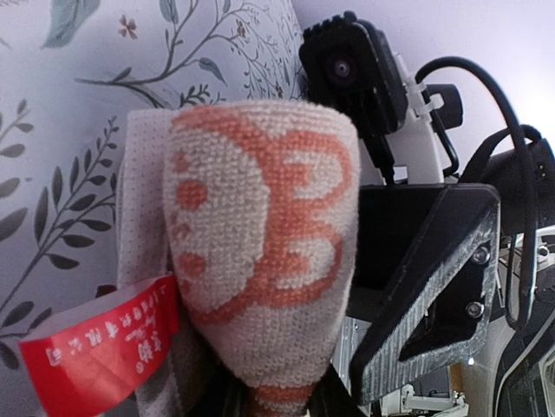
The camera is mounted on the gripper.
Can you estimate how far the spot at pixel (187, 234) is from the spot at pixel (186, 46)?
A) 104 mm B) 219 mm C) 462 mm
A)
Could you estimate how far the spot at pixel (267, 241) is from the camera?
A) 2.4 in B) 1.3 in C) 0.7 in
A)
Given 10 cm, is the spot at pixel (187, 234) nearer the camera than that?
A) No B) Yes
B)
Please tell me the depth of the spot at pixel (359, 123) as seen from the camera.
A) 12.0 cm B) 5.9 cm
A)
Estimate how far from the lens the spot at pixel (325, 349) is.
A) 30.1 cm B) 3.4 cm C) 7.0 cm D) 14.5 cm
C)
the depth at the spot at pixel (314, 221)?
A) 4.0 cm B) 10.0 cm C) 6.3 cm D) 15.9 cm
C)
